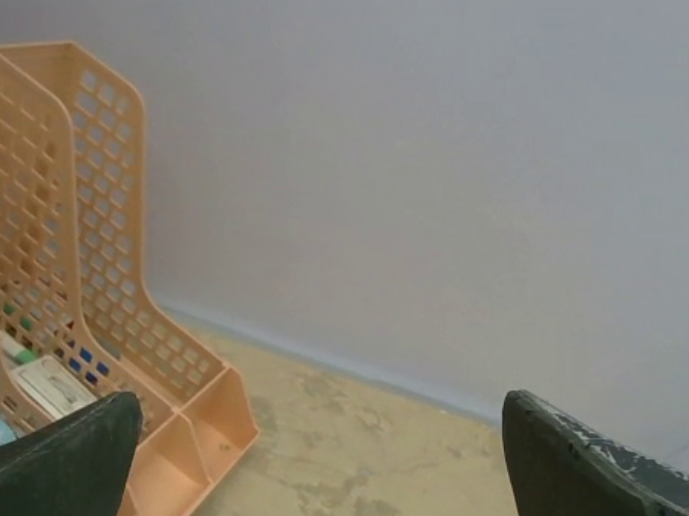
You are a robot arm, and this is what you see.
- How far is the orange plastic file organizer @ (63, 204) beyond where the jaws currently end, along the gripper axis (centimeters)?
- Roughly 28.8 cm ahead of the tips.
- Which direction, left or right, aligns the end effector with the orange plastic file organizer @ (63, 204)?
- From what I can see, left.
